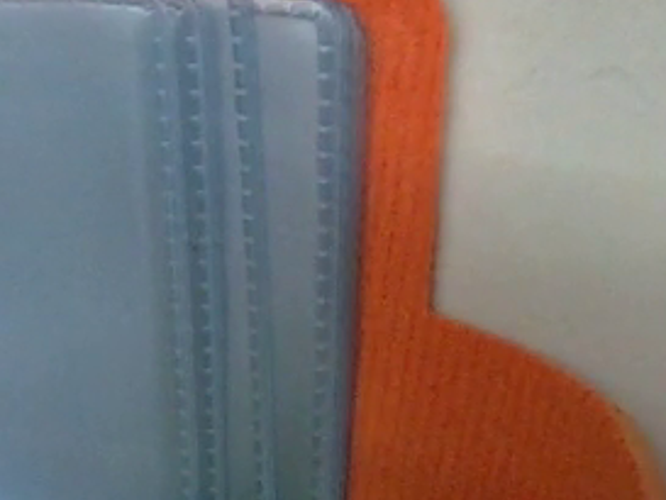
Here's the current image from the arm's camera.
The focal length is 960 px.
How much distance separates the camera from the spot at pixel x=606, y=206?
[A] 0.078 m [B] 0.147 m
[A]
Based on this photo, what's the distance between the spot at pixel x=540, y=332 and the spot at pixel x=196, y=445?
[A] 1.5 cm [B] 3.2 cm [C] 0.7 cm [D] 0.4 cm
[B]
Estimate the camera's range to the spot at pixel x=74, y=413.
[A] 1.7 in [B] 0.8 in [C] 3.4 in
[C]
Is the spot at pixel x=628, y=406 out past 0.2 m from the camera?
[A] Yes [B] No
[B]
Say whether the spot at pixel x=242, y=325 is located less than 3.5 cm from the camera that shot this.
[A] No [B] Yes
[A]
